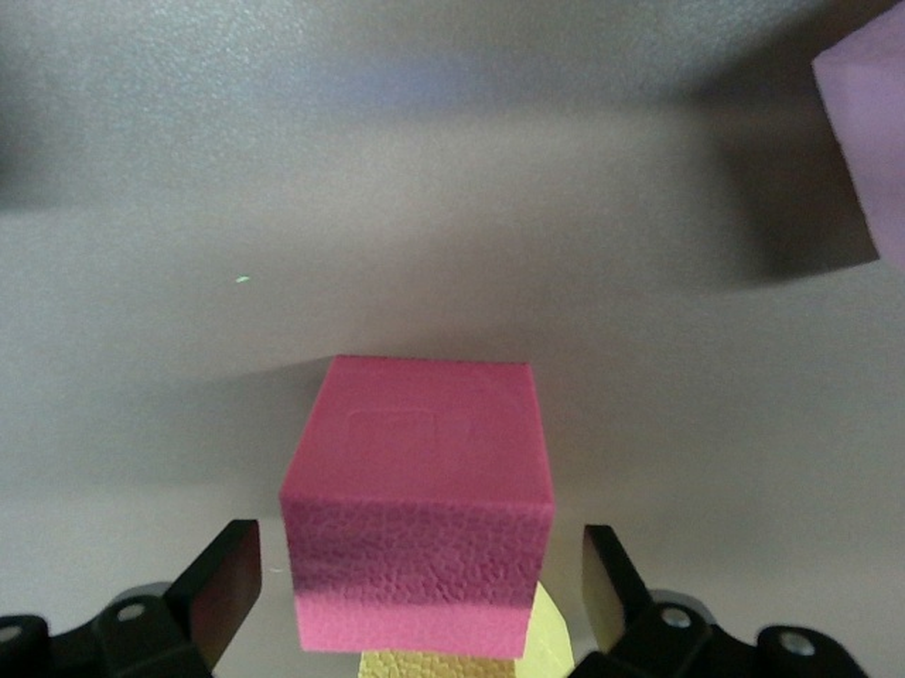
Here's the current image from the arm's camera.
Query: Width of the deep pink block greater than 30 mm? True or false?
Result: True.
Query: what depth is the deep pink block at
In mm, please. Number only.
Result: 122
